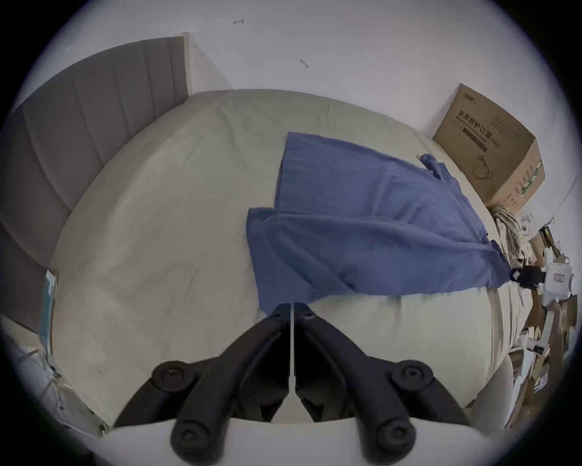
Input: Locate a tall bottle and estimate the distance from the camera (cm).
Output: I'd need a view that shows the tall bottle, and this one doesn't.
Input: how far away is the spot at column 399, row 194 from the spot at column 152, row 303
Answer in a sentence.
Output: A string stretched from the spot at column 152, row 303 to the spot at column 399, row 194 would measure 43.7 cm.
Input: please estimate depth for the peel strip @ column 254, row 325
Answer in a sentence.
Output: I'd need a view that shows the peel strip, and this one doesn't.
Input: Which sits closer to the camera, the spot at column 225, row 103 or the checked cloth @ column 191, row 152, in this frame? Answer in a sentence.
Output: I can't tell, because I don't see any checked cloth.
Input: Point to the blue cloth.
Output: column 361, row 239
